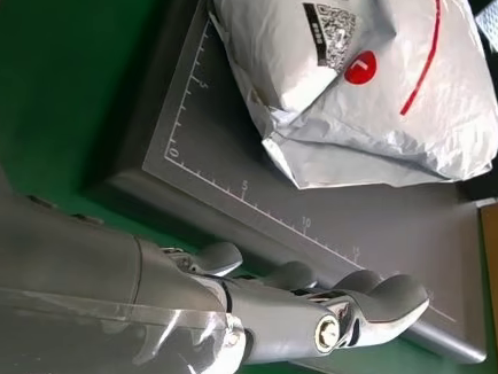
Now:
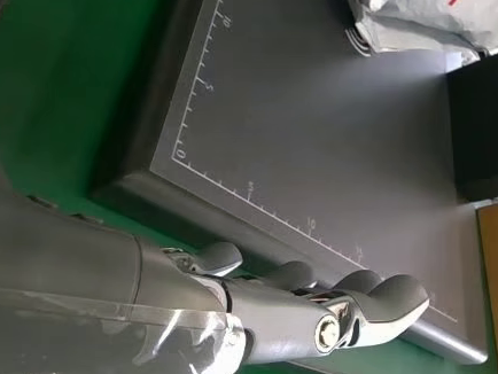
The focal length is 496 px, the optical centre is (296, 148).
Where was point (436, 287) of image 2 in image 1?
[436, 287]
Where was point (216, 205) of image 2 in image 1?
[209, 204]
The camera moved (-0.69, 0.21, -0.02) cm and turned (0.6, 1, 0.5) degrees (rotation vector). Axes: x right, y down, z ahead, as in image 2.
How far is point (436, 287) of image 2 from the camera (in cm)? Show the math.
Match in image 1: (436, 287)
Lens distortion: small
Without the rotation = (436, 287) rotated by (-0.6, -1, -0.5) degrees = (428, 291)
Shift in x = 428 - 436 = -8 px, too small to triangulate
Depth by eye: about 38.5 cm
